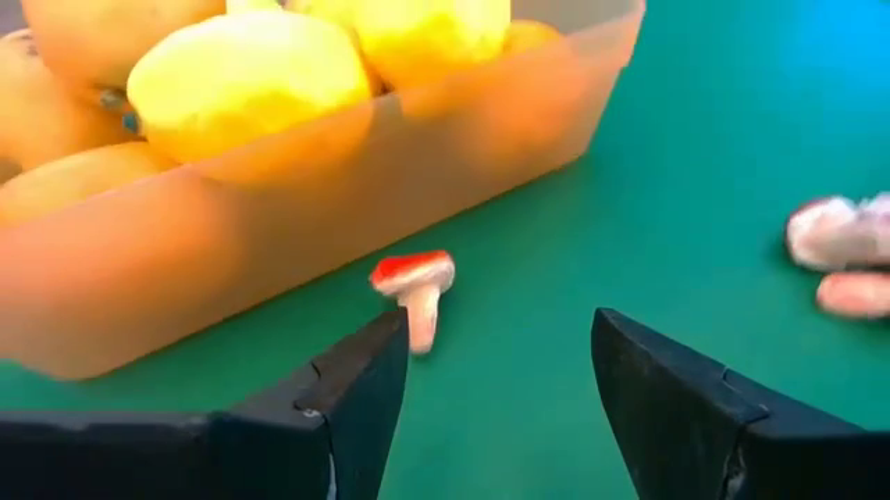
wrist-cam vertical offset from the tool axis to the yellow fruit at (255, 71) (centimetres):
up 6
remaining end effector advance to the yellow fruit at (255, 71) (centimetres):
3
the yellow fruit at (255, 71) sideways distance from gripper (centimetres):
left 6
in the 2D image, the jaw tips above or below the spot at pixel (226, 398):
above
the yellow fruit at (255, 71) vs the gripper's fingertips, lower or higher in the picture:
higher
